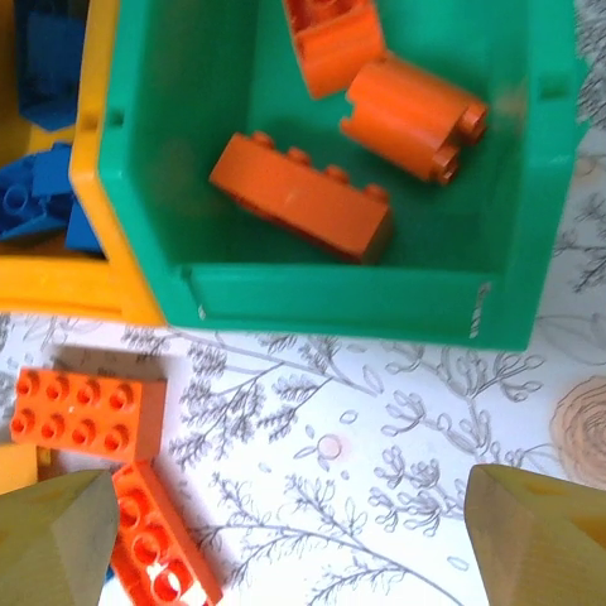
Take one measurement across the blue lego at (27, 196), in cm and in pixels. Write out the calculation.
Physical size ≈ 3.4 cm
Edges: (19, 159), (36, 233)
Size in the image = √((36 - 19)² + (233 - 159)²) = 76 px
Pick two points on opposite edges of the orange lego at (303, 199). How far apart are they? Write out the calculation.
Physical size ≈ 2.1 cm
Edges: (290, 228), (317, 171)
Size in the image = √((317 - 290)² + (228 - 171)²) = 63 px
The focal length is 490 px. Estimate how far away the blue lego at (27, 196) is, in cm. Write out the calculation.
Distance = focal length · physical size / size in the image = 490 · 3.4 / 76 = 21.9 cm
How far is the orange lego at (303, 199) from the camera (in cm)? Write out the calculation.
Distance = focal length · physical size / size in the image = 490 · 2.1 / 63 = 16.3 cm
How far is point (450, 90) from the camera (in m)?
0.160
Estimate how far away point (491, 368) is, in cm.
17.4
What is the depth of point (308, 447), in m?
0.191
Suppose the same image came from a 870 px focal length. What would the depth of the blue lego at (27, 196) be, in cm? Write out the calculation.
Distance = focal length · physical size / size in the image = 870 · 3.4 / 76 = 38.9 cm
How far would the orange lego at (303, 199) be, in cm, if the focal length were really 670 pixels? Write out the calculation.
Distance = focal length · physical size / size in the image = 670 · 2.1 / 63 = 22.3 cm
